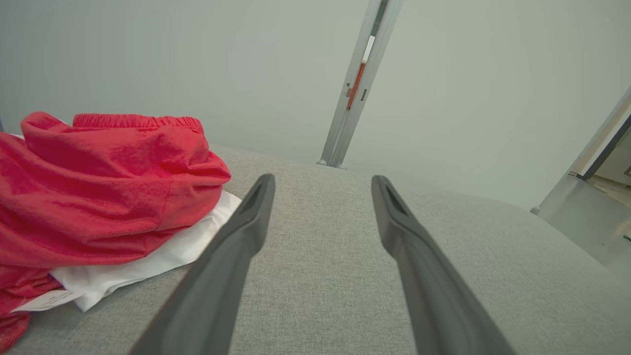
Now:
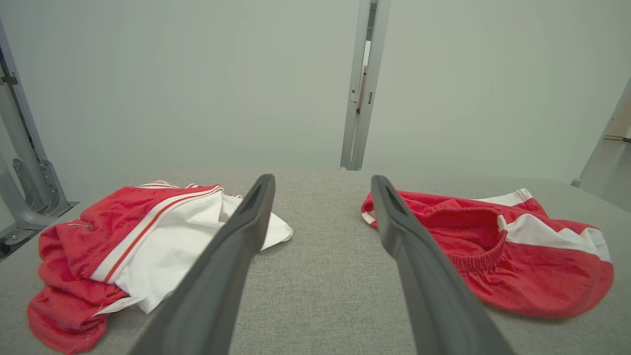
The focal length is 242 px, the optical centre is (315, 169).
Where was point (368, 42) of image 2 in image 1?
[371, 37]
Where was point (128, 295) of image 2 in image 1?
[61, 287]
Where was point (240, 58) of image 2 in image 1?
[233, 25]
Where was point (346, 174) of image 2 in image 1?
[329, 171]
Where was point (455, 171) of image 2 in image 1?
[430, 182]
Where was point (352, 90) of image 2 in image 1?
[346, 84]
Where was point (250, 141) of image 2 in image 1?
[230, 118]
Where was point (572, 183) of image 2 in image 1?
[531, 210]
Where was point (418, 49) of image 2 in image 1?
[420, 55]
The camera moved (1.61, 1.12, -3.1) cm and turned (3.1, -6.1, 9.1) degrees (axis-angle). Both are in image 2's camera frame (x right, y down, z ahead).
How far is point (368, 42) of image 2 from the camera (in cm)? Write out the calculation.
Match in image 1: (371, 37)
Lens distortion: small
With the camera's turn undone = (371, 37) rotated by (-3.1, 6.1, -9.1) degrees = (376, 41)
Disparity in x = 376 - 368 = 8 px, too small to triangulate
Estimated depth ≈ 69.3 cm
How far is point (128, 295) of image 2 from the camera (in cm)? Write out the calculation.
Match in image 1: (61, 287)
Lens distortion: too large to triangulate
Estimated depth ≈ 21.3 cm
